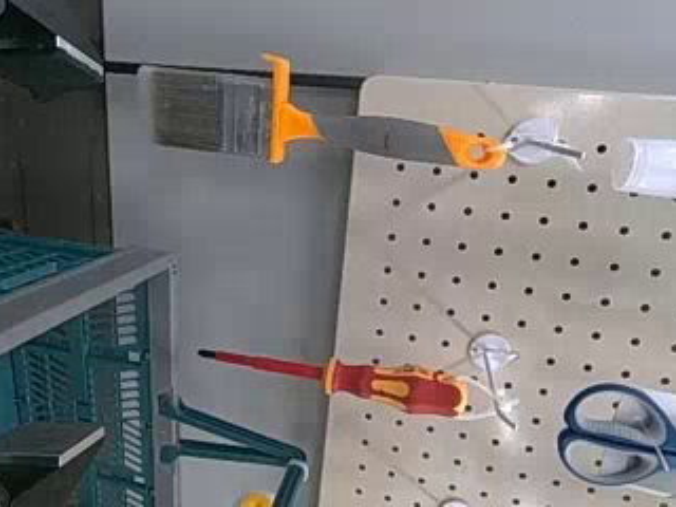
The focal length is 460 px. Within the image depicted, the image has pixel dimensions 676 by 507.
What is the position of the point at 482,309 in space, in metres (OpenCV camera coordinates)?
(0.121, 0.047, 0.385)

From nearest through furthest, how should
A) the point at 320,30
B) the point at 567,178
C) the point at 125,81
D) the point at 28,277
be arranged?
the point at 28,277
the point at 567,178
the point at 320,30
the point at 125,81

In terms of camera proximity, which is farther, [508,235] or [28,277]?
[508,235]

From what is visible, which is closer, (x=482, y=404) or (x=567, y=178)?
(x=567, y=178)

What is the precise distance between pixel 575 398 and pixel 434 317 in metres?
0.125

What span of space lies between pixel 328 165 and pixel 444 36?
14.1 cm

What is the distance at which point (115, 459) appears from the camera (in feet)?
1.266

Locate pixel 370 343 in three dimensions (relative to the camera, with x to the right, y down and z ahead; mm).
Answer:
(29, 81, 413)

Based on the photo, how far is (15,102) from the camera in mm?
357

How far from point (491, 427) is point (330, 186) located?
0.260m

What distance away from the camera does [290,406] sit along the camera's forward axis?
48.6 centimetres

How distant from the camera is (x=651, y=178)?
0.251m

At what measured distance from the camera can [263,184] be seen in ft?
1.418

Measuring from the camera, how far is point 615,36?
1.137 ft

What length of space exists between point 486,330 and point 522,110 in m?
0.178

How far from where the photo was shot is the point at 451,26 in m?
0.366

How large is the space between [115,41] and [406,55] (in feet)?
0.897

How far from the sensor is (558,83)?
0.362 meters

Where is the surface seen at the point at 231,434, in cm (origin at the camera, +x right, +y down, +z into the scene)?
(-8.3, 14.1, 35.2)

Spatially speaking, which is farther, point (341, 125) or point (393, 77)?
point (393, 77)

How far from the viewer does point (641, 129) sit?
33.2 centimetres

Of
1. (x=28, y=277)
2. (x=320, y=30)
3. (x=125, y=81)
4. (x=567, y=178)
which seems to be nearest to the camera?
(x=28, y=277)

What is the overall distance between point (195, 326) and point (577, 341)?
36.6 centimetres
